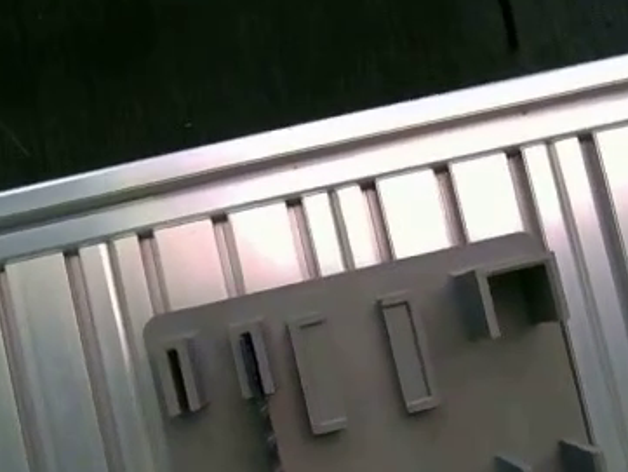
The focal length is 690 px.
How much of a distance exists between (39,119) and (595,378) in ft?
3.486

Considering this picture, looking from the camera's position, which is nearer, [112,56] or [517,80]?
[517,80]

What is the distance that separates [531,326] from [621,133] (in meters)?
0.116

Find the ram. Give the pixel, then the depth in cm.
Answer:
(273, 467), 33.7 cm

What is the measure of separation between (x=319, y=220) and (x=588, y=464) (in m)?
0.176

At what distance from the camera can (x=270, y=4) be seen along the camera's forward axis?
1.225 m

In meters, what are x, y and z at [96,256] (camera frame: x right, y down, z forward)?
(-0.113, 0.011, 0.357)

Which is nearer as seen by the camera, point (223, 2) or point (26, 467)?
point (26, 467)

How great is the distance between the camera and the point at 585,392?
1.161 ft

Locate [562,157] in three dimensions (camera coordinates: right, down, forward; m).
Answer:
(0.132, -0.041, 0.373)

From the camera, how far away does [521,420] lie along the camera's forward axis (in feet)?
1.132

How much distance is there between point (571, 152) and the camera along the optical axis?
1.224ft

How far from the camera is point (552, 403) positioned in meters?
0.347

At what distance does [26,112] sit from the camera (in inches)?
46.47

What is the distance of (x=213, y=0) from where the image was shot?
1.223 metres

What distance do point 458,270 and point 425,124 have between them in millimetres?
80

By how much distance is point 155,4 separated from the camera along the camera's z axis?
3.998 ft

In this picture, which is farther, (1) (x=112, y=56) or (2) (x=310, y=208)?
(1) (x=112, y=56)
